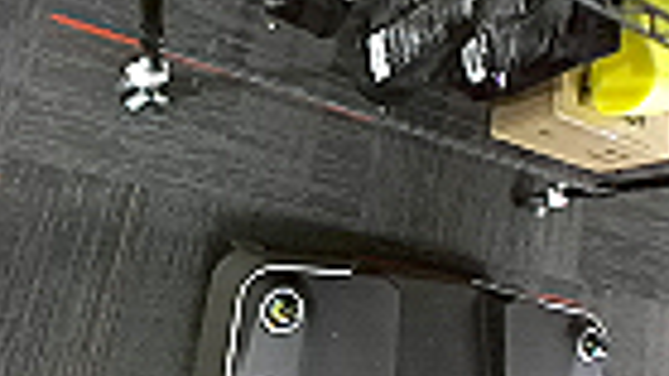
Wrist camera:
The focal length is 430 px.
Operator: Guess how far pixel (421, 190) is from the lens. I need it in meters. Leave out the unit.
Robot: 0.958
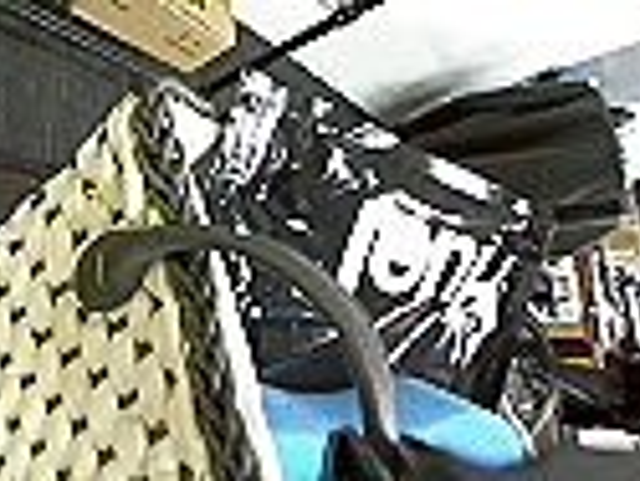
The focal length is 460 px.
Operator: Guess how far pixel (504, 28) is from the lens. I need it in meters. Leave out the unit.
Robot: 1.563
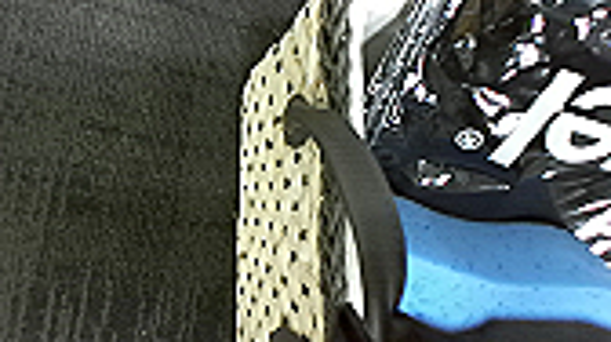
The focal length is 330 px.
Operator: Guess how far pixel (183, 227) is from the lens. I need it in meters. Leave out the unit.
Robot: 0.292
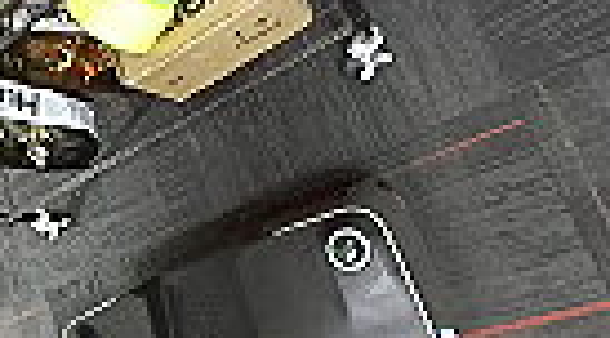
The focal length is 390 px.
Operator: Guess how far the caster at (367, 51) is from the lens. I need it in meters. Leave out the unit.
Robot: 0.704
